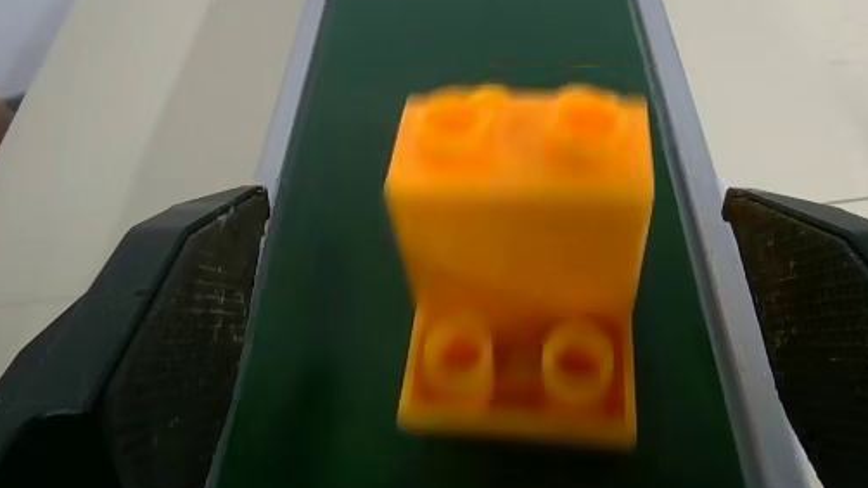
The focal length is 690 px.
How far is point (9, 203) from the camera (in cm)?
27.6
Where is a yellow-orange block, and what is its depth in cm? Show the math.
Position in the image: (519, 256)
Endpoints: (401, 252), (639, 270)
Size in pixels = sqrt((639 - 401)^2 + (270 - 252)^2) = 239 px
True size ≈ 3.2 cm
Depth = focal length * true size / size in pixels = 690 * 3.2 / 239 = 9.2 cm
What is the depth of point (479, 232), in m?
0.091
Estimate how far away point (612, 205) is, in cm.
8.3
